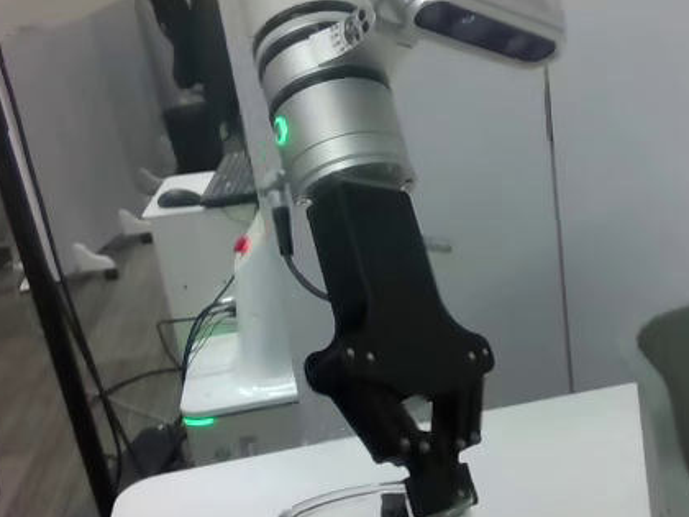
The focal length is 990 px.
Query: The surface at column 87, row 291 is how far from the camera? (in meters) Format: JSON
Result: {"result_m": 3.30}
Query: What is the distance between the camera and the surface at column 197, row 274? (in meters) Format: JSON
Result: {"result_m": 2.15}
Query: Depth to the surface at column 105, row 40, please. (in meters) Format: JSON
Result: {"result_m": 3.67}
